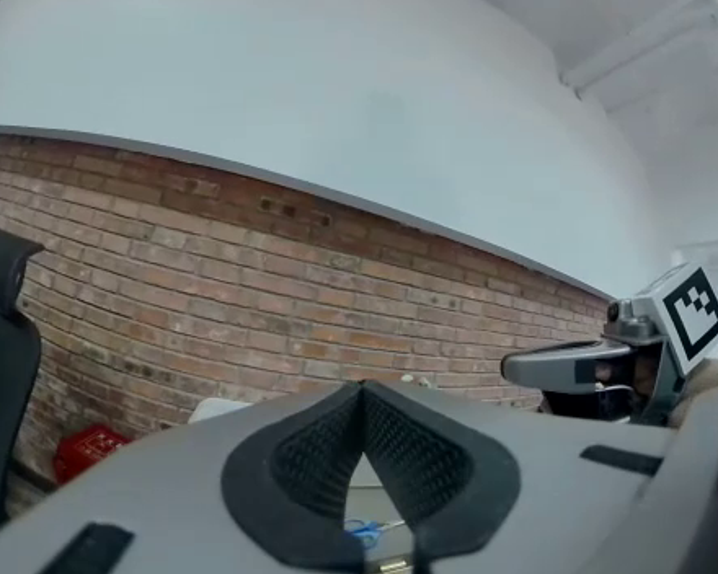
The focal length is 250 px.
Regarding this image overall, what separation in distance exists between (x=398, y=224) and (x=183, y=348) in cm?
81.7

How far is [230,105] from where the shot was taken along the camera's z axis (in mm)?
541

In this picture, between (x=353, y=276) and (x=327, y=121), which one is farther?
(x=353, y=276)

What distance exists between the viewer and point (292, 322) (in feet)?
2.459

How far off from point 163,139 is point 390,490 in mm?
829

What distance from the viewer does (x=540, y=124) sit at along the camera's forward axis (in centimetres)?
92.7

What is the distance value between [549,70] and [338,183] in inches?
68.68

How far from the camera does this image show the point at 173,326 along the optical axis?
639 millimetres

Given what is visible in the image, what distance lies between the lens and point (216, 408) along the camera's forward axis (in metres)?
0.633

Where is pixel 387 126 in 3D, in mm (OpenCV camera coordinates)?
(92, -505, 681)

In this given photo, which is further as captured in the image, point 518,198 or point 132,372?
point 518,198

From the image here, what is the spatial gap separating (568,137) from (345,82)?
1322 mm

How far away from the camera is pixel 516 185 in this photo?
2.789 ft

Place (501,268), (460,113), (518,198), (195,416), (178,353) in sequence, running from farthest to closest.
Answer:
(501,268) > (518,198) > (460,113) > (178,353) > (195,416)

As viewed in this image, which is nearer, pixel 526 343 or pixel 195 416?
pixel 195 416

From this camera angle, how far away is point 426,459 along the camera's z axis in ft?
0.238

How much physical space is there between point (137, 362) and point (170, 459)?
863mm

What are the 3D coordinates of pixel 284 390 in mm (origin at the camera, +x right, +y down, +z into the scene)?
(-233, 333, 743)

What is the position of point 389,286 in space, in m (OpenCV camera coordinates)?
(0.104, -0.002, 0.846)

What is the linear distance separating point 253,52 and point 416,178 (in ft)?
2.210

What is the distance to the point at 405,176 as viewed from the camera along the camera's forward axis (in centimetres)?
70.1

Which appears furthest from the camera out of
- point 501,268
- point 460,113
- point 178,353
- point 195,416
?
point 501,268

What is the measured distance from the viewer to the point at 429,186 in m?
0.726
